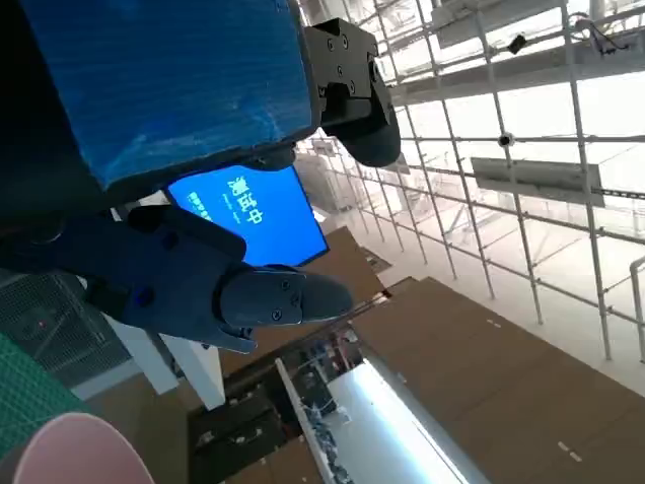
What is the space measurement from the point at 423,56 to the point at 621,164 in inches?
75.31

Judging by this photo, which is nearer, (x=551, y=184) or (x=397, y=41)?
(x=551, y=184)

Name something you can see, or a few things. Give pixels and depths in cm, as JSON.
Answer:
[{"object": "bowl", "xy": [68, 455], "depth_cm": 27.5}]

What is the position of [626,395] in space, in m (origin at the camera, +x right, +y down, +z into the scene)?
(1.635, 0.825, 2.118)

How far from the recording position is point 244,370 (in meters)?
3.095

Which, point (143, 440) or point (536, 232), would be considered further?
point (536, 232)

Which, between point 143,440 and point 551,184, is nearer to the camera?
point 143,440

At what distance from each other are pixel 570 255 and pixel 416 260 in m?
1.662

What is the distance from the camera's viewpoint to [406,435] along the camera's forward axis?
2.451m

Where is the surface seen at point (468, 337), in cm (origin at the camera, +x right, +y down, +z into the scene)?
(102.1, 67.0, 278.0)

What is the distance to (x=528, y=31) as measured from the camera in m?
2.523

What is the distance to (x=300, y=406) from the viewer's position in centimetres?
263.7

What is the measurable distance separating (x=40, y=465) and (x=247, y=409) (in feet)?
8.678

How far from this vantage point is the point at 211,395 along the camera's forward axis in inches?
41.29

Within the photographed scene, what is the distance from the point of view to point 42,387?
0.440 m

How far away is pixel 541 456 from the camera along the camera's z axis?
75.80 inches

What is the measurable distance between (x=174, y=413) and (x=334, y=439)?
1.098 metres

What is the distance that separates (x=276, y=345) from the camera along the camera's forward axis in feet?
10.623
